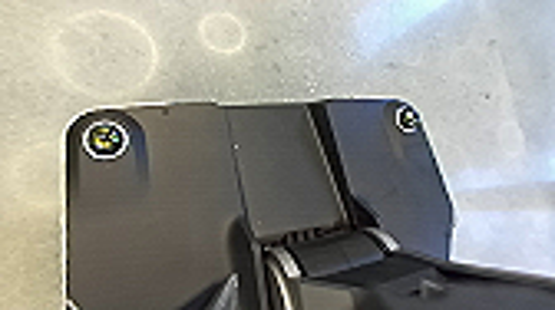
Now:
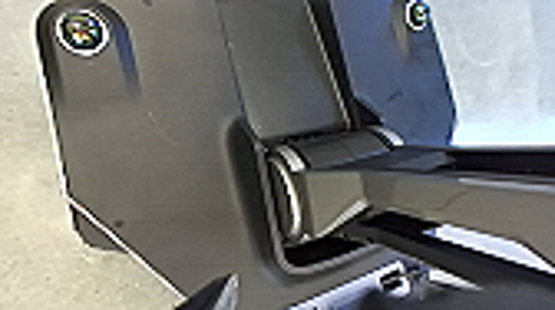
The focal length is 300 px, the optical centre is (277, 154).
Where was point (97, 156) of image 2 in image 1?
[100, 255]
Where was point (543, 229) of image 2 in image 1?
out of view
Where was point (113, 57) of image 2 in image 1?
[130, 161]
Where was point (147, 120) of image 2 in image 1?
[152, 219]
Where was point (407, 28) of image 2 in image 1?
[398, 130]
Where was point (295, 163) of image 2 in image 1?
[291, 270]
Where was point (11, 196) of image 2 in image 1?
[7, 281]
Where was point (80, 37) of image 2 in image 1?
[103, 144]
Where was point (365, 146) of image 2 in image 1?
[360, 252]
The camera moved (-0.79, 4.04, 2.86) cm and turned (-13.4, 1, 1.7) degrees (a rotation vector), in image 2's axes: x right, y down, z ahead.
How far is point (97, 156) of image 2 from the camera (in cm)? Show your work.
Match in image 1: (100, 255)
Lens distortion: small
Corrected for the turn = (100, 255) rotated by (13.4, -1, -1.7) degrees = (104, 187)
Disparity in y = 187 − 156 = 31 px
Pixels from centre = 187 − 154 = 33 px
Depth = (focal length × move down − pixels from centre × move ahead) / disparity = (300 × 4.04 − 33 × 2.86) / 31 = (1212 − 94.38) / 31 = 1117.62 / 31 = 36.1 cm
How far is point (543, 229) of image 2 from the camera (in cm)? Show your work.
Match in image 1: out of view, so can't triangulate
Depth ≈ 16.9 cm
